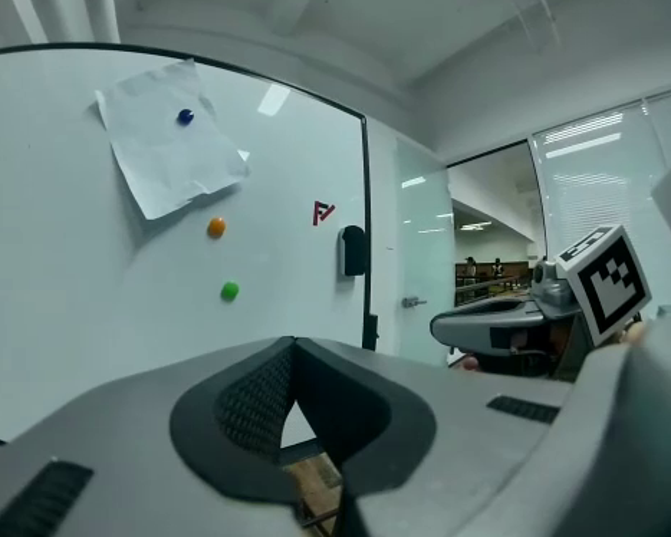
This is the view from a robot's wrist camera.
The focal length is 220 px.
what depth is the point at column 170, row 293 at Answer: 30.7 cm
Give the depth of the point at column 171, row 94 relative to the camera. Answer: 25.7 cm
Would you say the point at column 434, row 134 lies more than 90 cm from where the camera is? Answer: yes
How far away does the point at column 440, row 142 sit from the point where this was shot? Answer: 218.1 cm
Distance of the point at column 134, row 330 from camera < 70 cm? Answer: yes
